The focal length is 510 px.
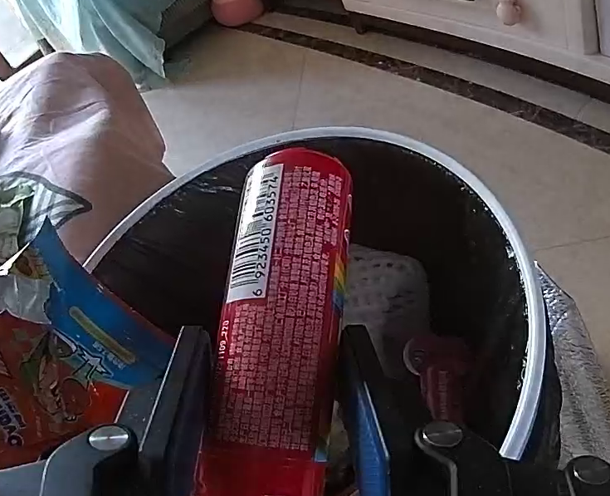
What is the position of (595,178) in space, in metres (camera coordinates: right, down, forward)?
(0.479, -0.105, 0.737)

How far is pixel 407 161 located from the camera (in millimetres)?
199

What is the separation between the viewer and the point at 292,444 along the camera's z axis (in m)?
0.099

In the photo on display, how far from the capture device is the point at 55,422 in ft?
0.446

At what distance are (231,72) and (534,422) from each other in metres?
1.422

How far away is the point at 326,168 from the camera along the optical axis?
0.122 m

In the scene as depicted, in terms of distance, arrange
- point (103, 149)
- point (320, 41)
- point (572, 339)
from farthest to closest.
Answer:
point (320, 41)
point (572, 339)
point (103, 149)

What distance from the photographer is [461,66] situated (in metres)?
1.041

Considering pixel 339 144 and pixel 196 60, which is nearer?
pixel 339 144

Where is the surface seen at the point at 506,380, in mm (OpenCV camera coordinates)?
(67, 44, 156)

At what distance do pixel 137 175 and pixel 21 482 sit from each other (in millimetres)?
325

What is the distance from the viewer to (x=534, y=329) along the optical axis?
13.3cm

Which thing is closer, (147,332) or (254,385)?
(254,385)

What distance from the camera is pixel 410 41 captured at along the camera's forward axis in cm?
116.4

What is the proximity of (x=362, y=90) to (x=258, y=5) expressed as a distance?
2.203 feet

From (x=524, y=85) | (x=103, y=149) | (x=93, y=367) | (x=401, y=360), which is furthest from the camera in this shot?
(x=524, y=85)

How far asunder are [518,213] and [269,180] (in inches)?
28.65

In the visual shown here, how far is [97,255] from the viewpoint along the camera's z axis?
22.9 centimetres

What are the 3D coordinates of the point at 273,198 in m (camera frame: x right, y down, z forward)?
(-0.007, -0.011, 0.118)

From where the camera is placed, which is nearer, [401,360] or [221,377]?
[221,377]

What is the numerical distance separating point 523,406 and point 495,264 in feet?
0.205

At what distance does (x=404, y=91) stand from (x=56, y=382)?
3.409 ft

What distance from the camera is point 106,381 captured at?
5.89 inches
